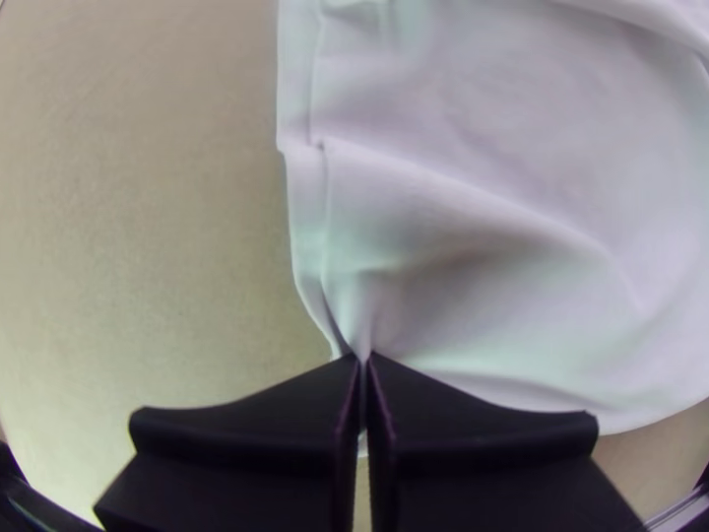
* **range to the hem seen at column 308, row 228:** 4.3 inches
* **range to the spot at pixel column 393, row 70:** 4.0 inches
* **range to the spot at pixel column 407, row 81:** 4.1 inches
* **range to the spot at pixel column 161, row 388:** 4.6 inches
* **range to the spot at pixel column 281, row 81:** 4.0 inches
